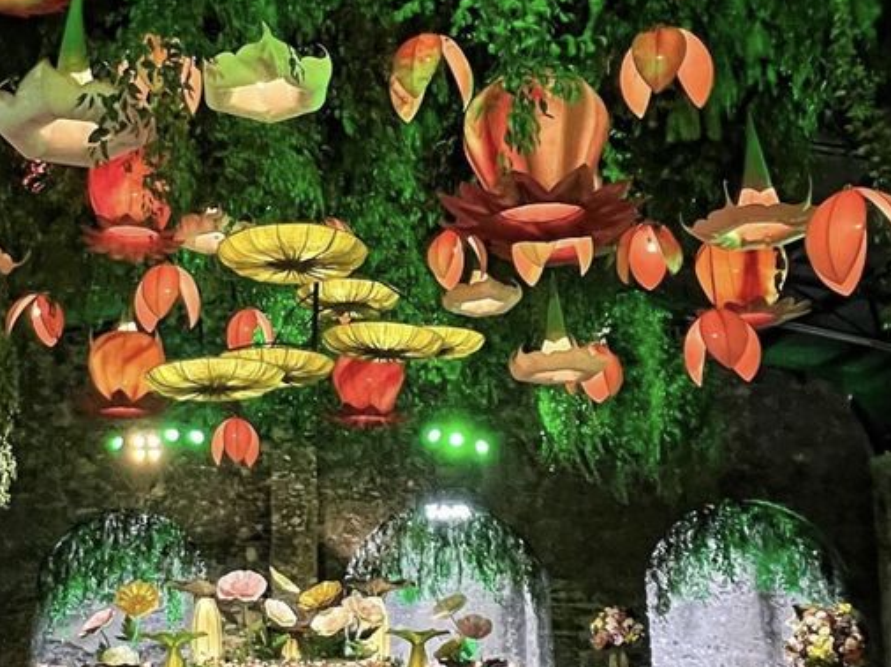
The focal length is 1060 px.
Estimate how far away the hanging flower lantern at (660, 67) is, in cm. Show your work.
Opposite edges: (617, 74), (714, 73)
Actual size ≈ 30.6 cm
Apparent size = √((714 - 617)² + (74 - 73)²) = 97 px
Distance = focal length · actual size / apparent size = 1060 · 30.6 / 97 = 334.4 cm
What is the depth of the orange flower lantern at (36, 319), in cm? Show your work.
Opposite edges: (8, 310), (64, 330)
Actual size ≈ 30.5 cm
Apparent size = √((64 - 8)² + (330 - 310)²) = 59 px
Distance = focal length · actual size / apparent size = 1060 · 30.5 / 59 = 548.0 cm
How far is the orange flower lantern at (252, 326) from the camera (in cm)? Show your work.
Opposite edges: (225, 332), (274, 332)
Actual size ≈ 29.4 cm
Apparent size = 274 - 225 = 49 px
Distance = focal length · actual size / apparent size = 1060 · 29.4 / 49 = 636.0 cm
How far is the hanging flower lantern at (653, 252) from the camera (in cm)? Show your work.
Opposite edges: (649, 222), (649, 291)
Actual size ≈ 29.0 cm
Apparent size = 291 - 222 = 69 px
Distance = focal length · actual size / apparent size = 1060 · 29.0 / 69 = 445.5 cm
